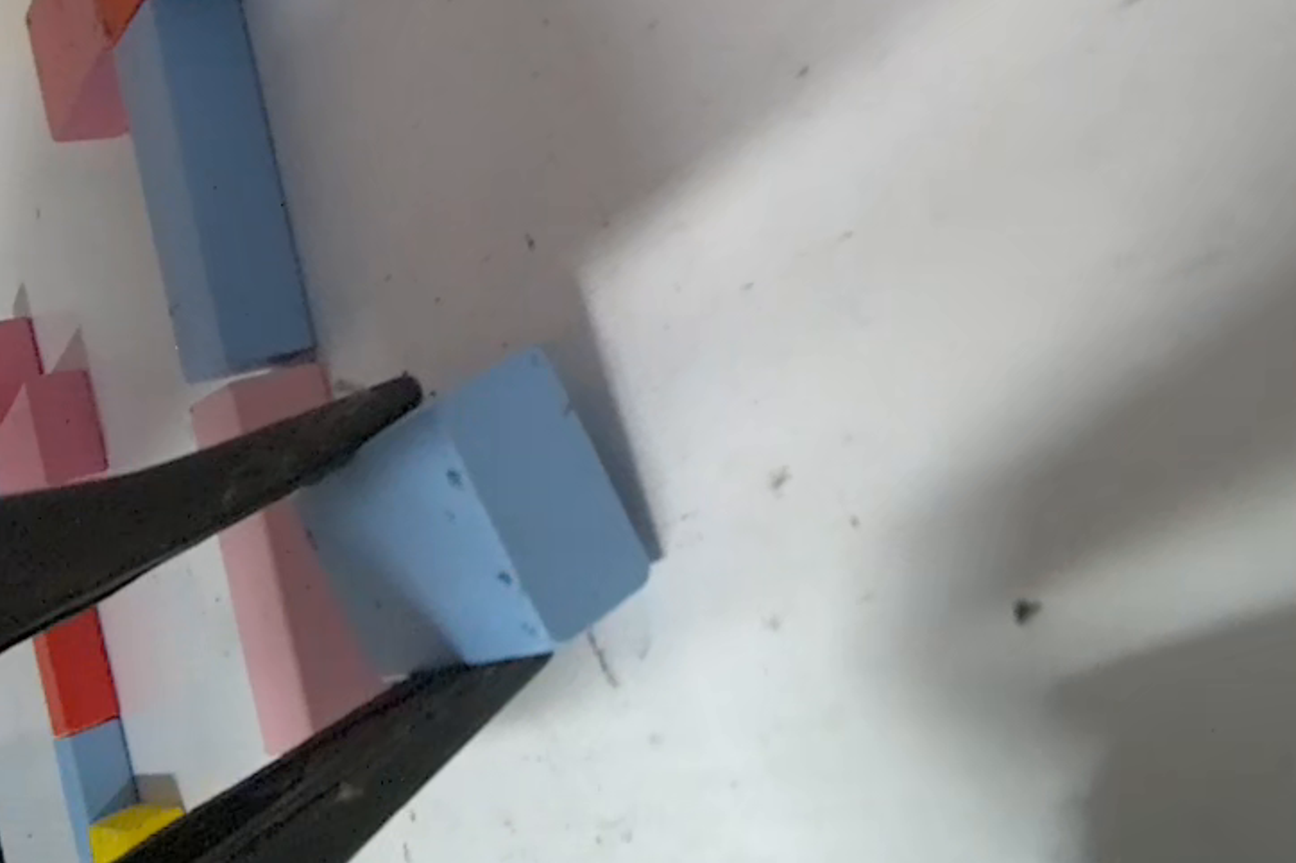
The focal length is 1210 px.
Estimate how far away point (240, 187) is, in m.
0.208
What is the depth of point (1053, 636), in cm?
9.9
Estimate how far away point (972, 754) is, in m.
0.108
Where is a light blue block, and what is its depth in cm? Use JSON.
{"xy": [469, 532], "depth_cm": 13.7}
